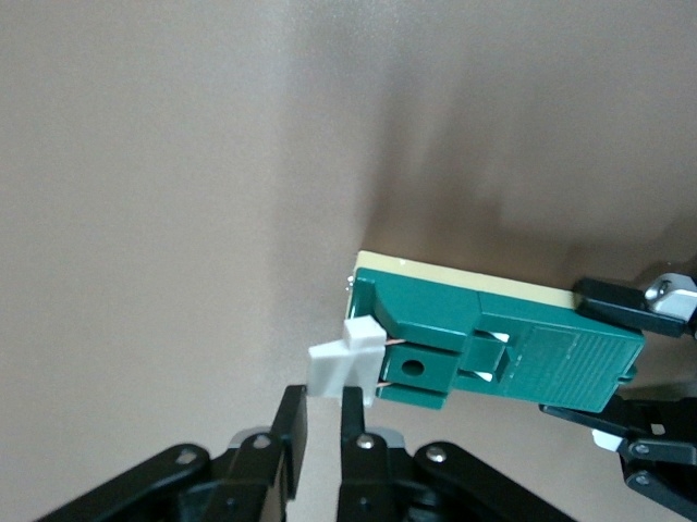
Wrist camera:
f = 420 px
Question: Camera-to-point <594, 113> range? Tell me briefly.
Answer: The distance from the camera to point <594, 113> is 15 cm.

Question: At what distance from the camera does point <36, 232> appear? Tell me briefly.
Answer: Point <36, 232> appears at a camera distance of 21 cm.

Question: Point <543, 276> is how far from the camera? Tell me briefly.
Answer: Along the camera's viewing axis, point <543, 276> is 18 cm out.

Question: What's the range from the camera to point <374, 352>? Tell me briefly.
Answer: The picture puts point <374, 352> at a depth of 16 cm.

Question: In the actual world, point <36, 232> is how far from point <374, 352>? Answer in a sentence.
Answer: In the real scene, point <36, 232> and point <374, 352> are separated by 18 cm, point to point.

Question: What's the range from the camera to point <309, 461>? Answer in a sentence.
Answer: As far as I can tell, point <309, 461> is 26 cm from the camera.

